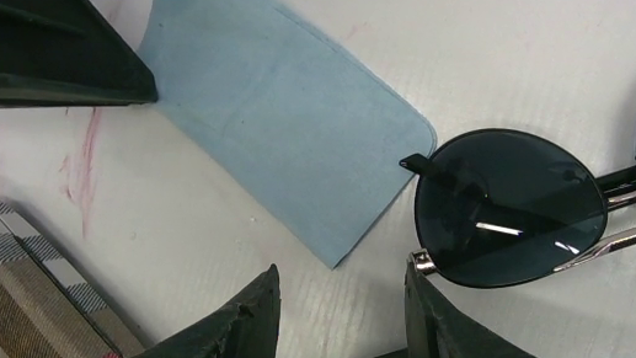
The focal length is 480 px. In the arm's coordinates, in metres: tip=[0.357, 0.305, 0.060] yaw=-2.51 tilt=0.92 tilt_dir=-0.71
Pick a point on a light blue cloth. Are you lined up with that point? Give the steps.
Light blue cloth: at (288, 112)
Going straight down, the gripper lands at: (377, 271)
Gap right in the image ~ -0.037 m
Gap up in the image ~ 0.065 m
Image right, in the arm's axes = (cos(yaw), sin(yaw)) = (cos(-2.51), sin(-2.51)) = (-0.807, -0.590)
Image up, in the arm's axes = (-sin(yaw), cos(yaw)) = (0.590, -0.807)
Move = gap right * image right + gap up * image up = -0.037 * (-0.807, -0.590) + 0.065 * (0.590, -0.807) = (0.068, -0.031) m
Goal = tip + move = (0.357, 0.305) + (0.068, -0.031) = (0.425, 0.274) m
Length of the move = sqrt(0.068**2 + (-0.031)**2) = 0.075 m
Lined up (within 0.02 m)? 0.075 >= 0.02, so no
